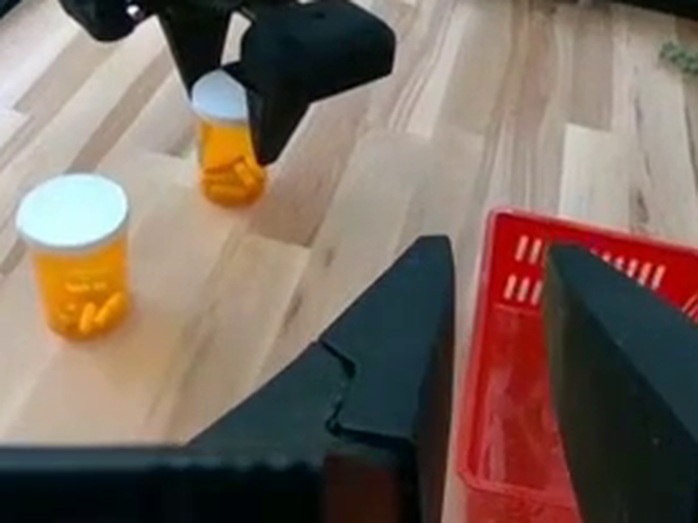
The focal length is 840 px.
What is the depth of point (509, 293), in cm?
43.7
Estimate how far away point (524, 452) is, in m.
0.376
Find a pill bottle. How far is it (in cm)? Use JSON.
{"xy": [75, 208], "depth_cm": 35.7}
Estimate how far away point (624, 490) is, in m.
0.074
